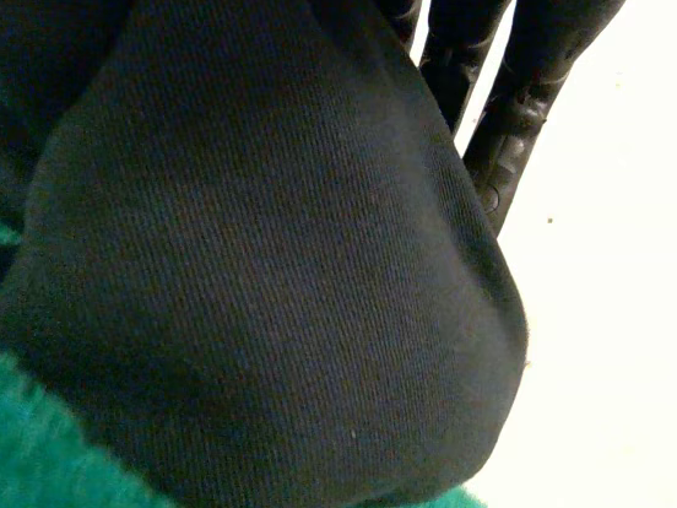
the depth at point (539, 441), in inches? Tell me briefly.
Judging by eye, point (539, 441) is 17.2 inches from the camera.
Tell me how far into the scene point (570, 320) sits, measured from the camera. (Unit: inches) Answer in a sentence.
Seen from the camera, point (570, 320) lies at a depth of 18.1 inches.
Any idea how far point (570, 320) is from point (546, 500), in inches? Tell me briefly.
distance from point (570, 320) to point (546, 500) is roughly 6.2 inches
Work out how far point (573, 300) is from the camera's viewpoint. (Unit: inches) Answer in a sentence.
From the viewpoint of this photo, point (573, 300) is 18.3 inches away.
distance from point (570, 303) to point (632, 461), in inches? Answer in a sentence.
The direct distance between point (570, 303) and point (632, 461) works out to 5.5 inches.
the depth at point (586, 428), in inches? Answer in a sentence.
In this image, the depth of point (586, 428) is roughly 17.1 inches.
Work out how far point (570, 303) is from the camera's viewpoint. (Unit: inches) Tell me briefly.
Along the camera's viewing axis, point (570, 303) is 18.3 inches out.
